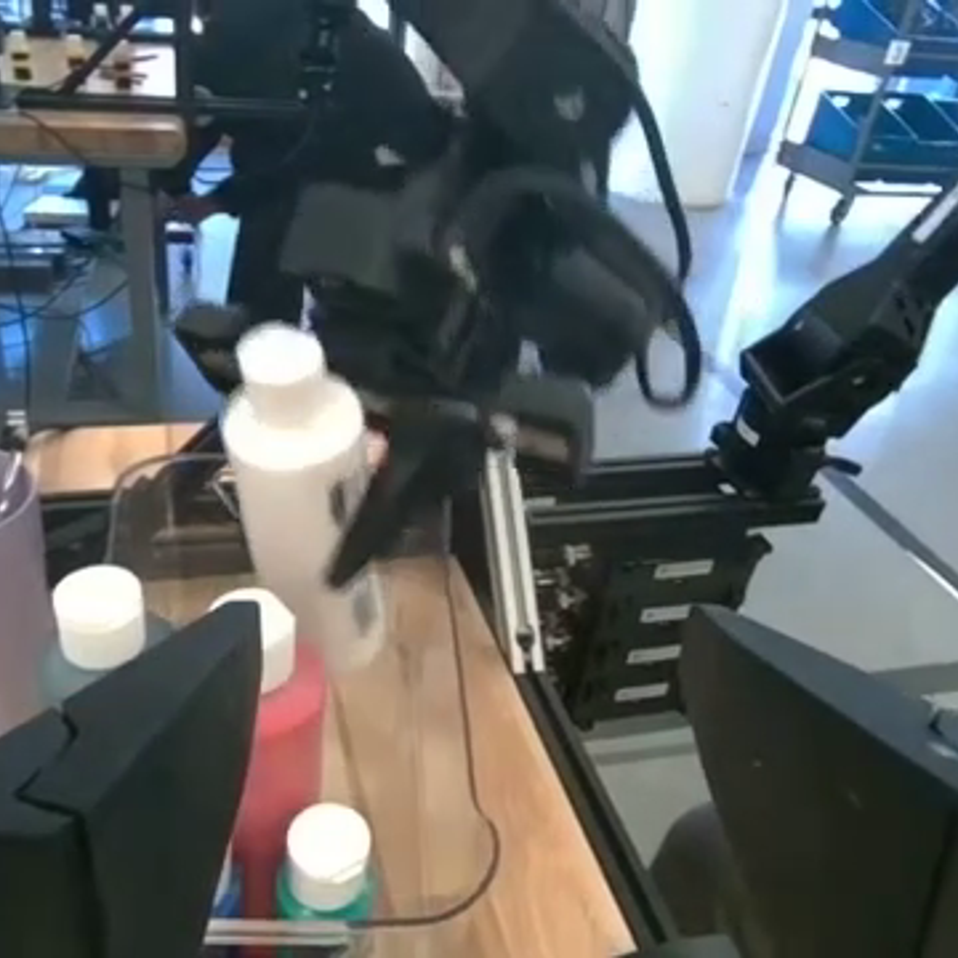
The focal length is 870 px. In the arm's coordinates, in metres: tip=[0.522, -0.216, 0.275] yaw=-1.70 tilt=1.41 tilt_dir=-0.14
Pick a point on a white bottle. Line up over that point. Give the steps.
White bottle: pixel (296, 413)
Spot straight below the gripper: below the picture
Offset right in the picture ≈ -0.040 m
Offset up in the picture ≈ 0.176 m
Picture right, in the arm's axes = (cos(yaw), sin(yaw)) = (cos(-1.70), sin(-1.70)) = (-0.129, -0.992)
Picture up, in the arm's axes = (-sin(yaw), cos(yaw)) = (0.992, -0.129)
Move = offset right · picture right + offset up · picture up = -0.040 · (-0.129, -0.992) + 0.176 · (0.992, -0.129) = (0.180, 0.017) m
New position = tip + move = (0.522, -0.216) + (0.180, 0.017) = (0.702, -0.199) m
Length of the move = √(0.180² + 0.017²) = 0.181 m
Lined up before the move (within 0.02 m)? 0.181 ≥ 0.02, so no
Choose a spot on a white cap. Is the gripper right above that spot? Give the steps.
White cap: pixel (97, 597)
Spot straight below the gripper: below the picture
Offset right in the picture ≈ -0.099 m
Offset up in the picture ≈ 0.136 m
Picture right, in the arm's axes = (cos(yaw), sin(yaw)) = (cos(-1.70), sin(-1.70)) = (-0.129, -0.992)
Picture up, in the arm's axes = (-sin(yaw), cos(yaw)) = (0.992, -0.129)
Move = offset right · picture right + offset up · picture up = -0.099 · (-0.129, -0.992) + 0.136 · (0.992, -0.129) = (0.148, 0.081) m
New position = tip + move = (0.522, -0.216) + (0.148, 0.081) = (0.670, -0.135) m
Length of the move = √(0.148² + 0.081²) = 0.169 m
Lined up (within 0.02 m)? 0.169 ≥ 0.02, so no
